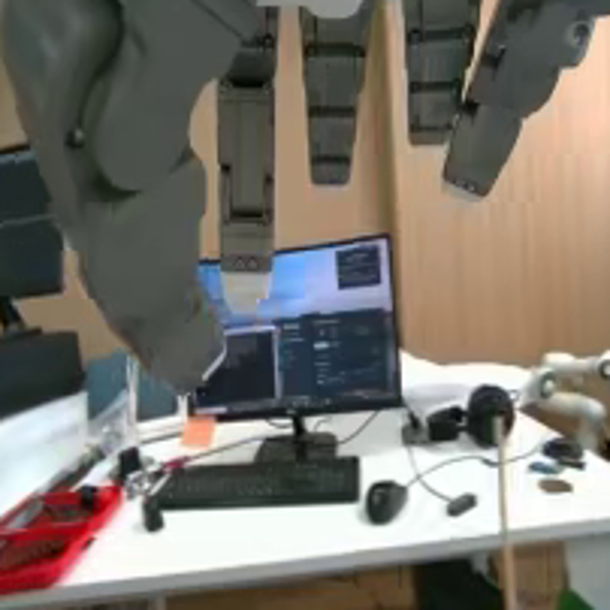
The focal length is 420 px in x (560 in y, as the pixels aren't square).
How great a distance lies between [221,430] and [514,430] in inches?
32.35

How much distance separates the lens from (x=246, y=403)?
105.3cm

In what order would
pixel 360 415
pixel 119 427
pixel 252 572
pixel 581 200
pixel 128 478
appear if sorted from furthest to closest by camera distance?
1. pixel 581 200
2. pixel 360 415
3. pixel 119 427
4. pixel 128 478
5. pixel 252 572

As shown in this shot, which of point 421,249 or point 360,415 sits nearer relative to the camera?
point 360,415

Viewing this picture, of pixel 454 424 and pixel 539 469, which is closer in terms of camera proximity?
pixel 539 469

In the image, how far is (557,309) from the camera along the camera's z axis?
8.555 ft

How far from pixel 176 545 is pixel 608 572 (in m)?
0.733

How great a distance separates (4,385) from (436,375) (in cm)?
108.4

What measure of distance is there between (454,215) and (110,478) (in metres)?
2.238

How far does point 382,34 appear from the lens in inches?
107.74

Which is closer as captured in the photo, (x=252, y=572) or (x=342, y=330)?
(x=252, y=572)

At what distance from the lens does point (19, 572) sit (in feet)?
2.173

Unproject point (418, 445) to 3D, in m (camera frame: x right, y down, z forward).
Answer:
(0.279, 0.261, 1.019)

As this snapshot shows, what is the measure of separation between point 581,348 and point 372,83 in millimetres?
1889

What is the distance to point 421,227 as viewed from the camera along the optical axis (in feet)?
8.511

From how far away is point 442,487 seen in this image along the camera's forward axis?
2.652 ft

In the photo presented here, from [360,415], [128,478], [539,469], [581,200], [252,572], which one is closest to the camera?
[252,572]

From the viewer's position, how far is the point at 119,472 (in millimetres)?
1012

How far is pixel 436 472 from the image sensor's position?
87.3 centimetres

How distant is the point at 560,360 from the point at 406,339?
874 millimetres

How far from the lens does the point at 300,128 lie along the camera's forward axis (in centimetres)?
280.5

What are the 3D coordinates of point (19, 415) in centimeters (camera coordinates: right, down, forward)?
(-72.1, 21.0, 104.7)

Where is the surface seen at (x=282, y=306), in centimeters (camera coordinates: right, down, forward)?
(-5.8, 0.2, 106.1)
